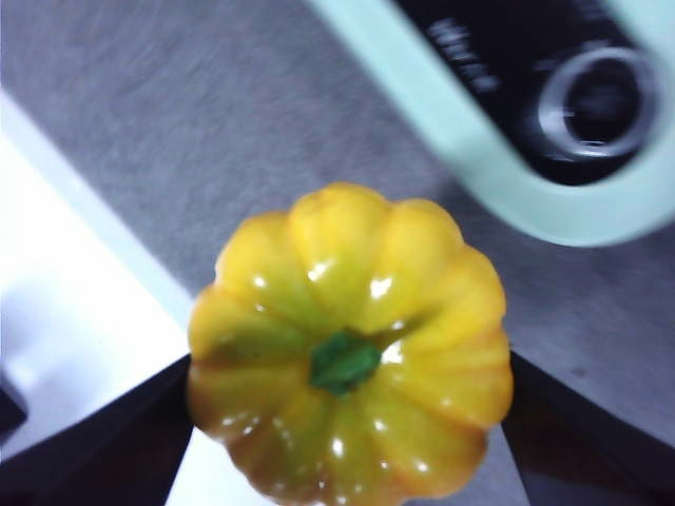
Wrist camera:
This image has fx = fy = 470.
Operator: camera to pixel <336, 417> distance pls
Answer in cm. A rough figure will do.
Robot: 10
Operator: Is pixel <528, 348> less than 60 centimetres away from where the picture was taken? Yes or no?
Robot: Yes.
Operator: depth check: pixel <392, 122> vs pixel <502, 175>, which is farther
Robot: pixel <392, 122>
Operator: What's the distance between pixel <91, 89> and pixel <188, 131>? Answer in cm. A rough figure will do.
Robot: 6
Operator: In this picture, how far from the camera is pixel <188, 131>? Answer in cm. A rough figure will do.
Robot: 24
